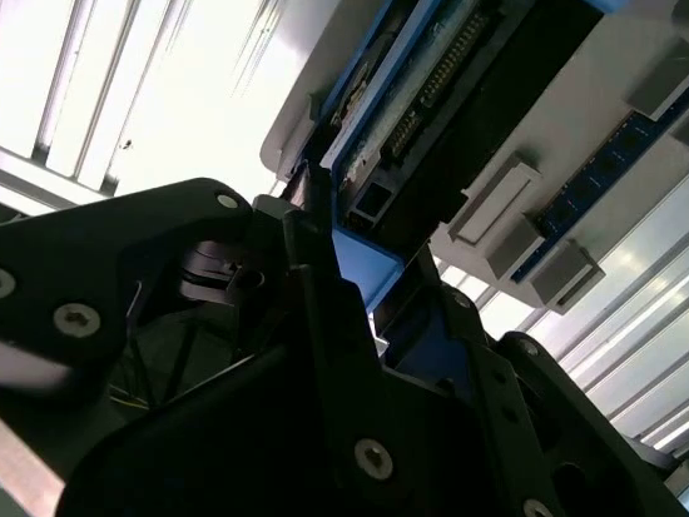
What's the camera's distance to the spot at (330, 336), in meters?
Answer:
roughly 0.080 meters
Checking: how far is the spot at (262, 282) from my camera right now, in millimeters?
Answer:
roughly 109 millimeters
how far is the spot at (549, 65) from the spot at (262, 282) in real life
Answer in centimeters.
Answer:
roughly 7.6 centimeters
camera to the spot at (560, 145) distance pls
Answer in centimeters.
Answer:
roughly 26.7 centimeters
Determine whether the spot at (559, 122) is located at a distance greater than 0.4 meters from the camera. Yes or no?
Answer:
no
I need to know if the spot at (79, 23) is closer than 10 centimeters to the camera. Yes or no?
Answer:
no
